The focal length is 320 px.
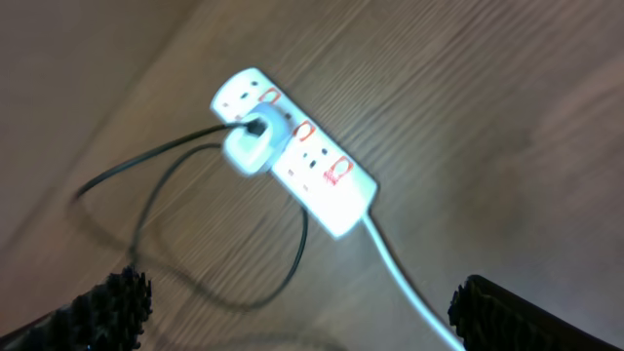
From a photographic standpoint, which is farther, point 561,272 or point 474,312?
point 561,272

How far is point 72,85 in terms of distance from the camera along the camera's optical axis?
0.37 metres

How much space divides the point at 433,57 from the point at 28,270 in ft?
2.05

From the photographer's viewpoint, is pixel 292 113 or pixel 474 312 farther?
pixel 292 113

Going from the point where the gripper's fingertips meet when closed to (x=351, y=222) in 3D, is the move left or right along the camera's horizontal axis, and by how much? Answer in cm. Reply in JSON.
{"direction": "right", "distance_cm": 4.1}

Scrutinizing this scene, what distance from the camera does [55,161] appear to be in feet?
1.42

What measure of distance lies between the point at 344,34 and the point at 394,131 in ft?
0.38

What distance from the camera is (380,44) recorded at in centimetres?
32.6

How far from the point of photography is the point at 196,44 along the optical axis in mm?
390

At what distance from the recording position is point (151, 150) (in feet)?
1.34

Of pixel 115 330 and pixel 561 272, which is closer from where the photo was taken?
pixel 115 330

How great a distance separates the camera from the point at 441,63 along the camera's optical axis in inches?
12.14

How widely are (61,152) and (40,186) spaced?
0.07 meters

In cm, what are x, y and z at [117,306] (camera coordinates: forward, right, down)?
(7.8, -4.8, 3.3)

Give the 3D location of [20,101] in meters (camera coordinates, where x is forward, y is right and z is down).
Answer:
(0.345, -0.317, -0.079)

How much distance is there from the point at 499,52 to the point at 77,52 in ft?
1.43

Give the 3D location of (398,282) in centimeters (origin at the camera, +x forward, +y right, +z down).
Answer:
(31.7, 8.9, 10.8)

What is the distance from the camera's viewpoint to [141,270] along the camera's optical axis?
1.349ft

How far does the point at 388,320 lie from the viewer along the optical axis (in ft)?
1.05

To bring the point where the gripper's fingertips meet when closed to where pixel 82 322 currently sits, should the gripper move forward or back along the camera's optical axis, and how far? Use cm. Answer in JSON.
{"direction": "back", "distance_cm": 2.9}

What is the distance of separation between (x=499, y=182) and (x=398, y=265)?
0.12 metres

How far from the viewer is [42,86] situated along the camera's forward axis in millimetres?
347

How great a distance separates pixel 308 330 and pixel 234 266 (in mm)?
110

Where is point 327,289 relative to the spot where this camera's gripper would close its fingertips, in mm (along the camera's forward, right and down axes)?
(244, 19, 88)

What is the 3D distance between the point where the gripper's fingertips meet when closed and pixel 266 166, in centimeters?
23.0
